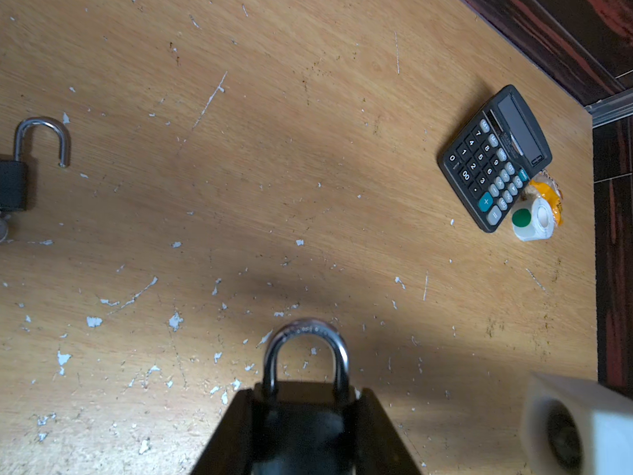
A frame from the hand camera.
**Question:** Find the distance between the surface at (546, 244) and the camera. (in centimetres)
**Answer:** About 46.3 centimetres

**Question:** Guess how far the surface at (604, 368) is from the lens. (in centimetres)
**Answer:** About 52.4 centimetres

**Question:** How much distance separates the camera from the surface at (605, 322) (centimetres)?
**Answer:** About 54.0 centimetres

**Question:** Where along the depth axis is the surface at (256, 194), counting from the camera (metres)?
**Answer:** About 0.254 metres

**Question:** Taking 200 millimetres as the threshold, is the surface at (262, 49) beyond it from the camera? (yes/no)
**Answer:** Yes

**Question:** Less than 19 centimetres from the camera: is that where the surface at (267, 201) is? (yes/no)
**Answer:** No

